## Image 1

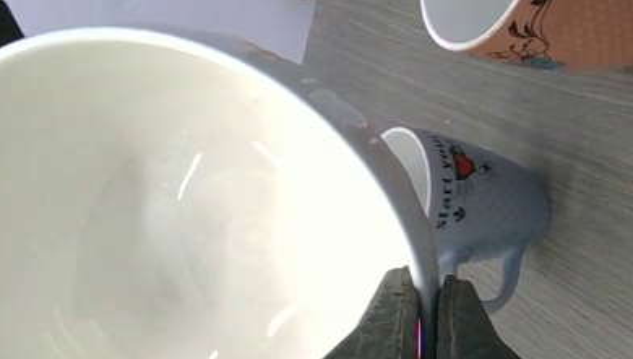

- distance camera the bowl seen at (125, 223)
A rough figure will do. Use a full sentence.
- The z-distance from the camera to the bowl seen at (125, 223) is 185 mm.
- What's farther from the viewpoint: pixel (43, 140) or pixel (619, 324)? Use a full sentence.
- Checking pixel (43, 140) against pixel (619, 324), the farther from the camera turns out to be pixel (619, 324).
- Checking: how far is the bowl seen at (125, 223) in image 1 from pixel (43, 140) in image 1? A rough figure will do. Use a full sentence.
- Going straight from the bowl seen at (125, 223) in image 1 to pixel (43, 140) in image 1 covers 29 mm.
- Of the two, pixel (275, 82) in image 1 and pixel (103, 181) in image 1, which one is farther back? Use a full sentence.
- From the camera's viewpoint, the farther of pixel (275, 82) in image 1 and pixel (103, 181) in image 1 is pixel (103, 181) in image 1.
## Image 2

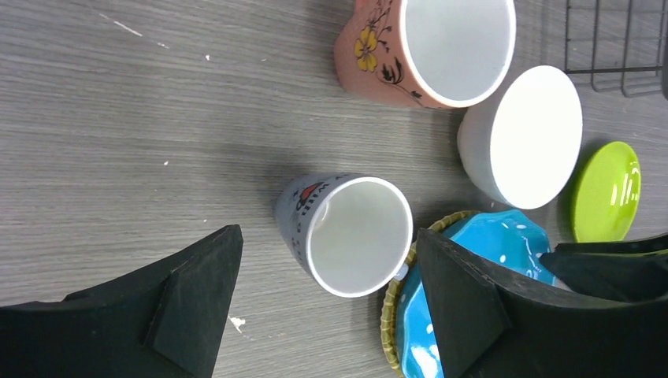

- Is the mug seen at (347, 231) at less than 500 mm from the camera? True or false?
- true
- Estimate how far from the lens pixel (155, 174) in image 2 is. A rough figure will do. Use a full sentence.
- The range from the camera to pixel (155, 174) in image 2 is 216 mm.
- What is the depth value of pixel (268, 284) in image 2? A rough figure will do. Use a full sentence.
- Pixel (268, 284) in image 2 lies at roughly 262 mm from the camera.
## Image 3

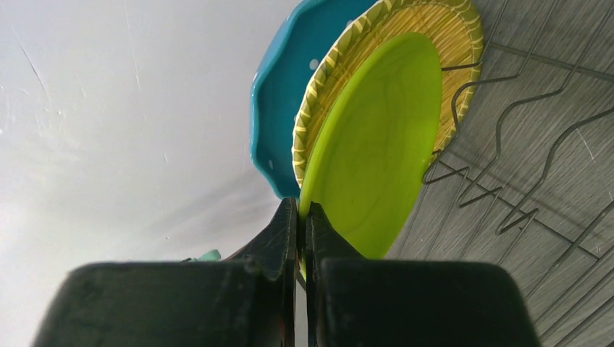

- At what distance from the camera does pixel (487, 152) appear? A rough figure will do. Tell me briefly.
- The range from the camera to pixel (487, 152) is 279 mm.
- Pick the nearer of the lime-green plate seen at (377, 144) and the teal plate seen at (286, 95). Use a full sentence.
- Of the teal plate seen at (286, 95) and the lime-green plate seen at (377, 144), the one nearer the lens is the lime-green plate.
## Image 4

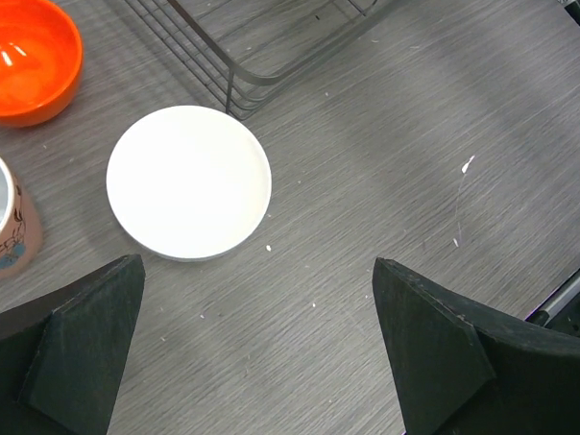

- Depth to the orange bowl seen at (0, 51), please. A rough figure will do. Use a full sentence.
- In camera coordinates, the orange bowl seen at (0, 51) has a depth of 316 mm.
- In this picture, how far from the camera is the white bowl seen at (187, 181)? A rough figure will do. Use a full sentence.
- The camera sees the white bowl seen at (187, 181) at a depth of 301 mm.
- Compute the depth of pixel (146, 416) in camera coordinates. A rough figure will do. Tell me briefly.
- Pixel (146, 416) sits 302 mm from the camera.
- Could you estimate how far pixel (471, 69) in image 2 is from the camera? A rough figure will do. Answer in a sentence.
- The distance between the camera and pixel (471, 69) in image 2 comes out to 209 mm.
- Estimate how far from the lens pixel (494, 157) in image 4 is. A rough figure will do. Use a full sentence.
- Along the camera's viewing axis, pixel (494, 157) in image 4 is 457 mm out.
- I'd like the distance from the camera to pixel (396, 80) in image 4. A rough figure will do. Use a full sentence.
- The z-distance from the camera to pixel (396, 80) in image 4 is 454 mm.
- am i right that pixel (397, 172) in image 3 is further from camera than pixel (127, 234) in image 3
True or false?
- false
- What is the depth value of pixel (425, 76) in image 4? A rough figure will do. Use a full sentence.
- In camera coordinates, pixel (425, 76) in image 4 has a depth of 466 mm.
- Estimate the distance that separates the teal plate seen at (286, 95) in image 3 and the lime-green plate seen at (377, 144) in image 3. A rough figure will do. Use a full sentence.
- Measured point to point, the teal plate seen at (286, 95) in image 3 and the lime-green plate seen at (377, 144) in image 3 are 75 mm apart.
